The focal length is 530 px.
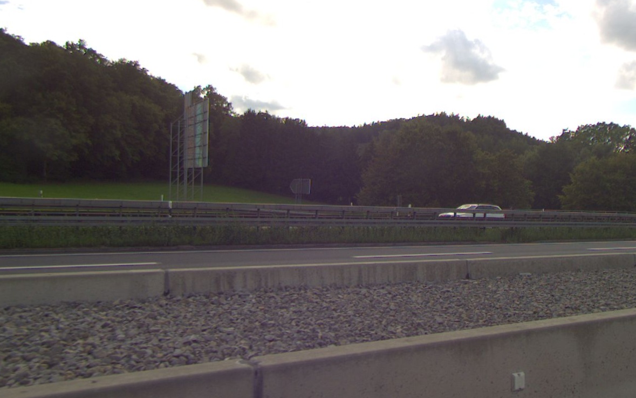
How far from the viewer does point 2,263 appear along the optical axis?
12.1 meters

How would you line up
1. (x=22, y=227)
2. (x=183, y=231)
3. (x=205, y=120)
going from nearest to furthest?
(x=22, y=227) → (x=183, y=231) → (x=205, y=120)

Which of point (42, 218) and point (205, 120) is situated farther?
point (205, 120)

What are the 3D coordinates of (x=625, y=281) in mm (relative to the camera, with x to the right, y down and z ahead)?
(3677, 941, 6265)

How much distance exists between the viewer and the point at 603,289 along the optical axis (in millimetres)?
5595

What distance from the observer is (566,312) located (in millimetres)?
4407

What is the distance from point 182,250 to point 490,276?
11769 millimetres

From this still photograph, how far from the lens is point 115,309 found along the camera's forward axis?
12.8 ft

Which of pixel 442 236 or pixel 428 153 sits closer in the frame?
pixel 442 236

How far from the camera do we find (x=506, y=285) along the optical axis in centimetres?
561

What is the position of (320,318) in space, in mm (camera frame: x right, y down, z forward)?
(16, 838, 3855)

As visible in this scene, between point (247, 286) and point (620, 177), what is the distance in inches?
3007

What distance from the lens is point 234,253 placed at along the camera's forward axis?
15.8 m

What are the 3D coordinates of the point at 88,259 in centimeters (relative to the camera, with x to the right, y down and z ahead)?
(-568, 144, 1326)

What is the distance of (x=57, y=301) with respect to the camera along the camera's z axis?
4015 mm

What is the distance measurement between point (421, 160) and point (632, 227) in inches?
951

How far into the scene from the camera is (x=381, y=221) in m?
23.8

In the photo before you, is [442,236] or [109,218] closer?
[109,218]

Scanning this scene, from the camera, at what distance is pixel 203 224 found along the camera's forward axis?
66.7 feet

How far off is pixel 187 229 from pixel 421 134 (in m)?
37.8

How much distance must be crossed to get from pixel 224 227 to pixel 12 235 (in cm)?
679

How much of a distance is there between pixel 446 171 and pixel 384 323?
57.3 m

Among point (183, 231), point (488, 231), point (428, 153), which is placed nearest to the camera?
point (183, 231)
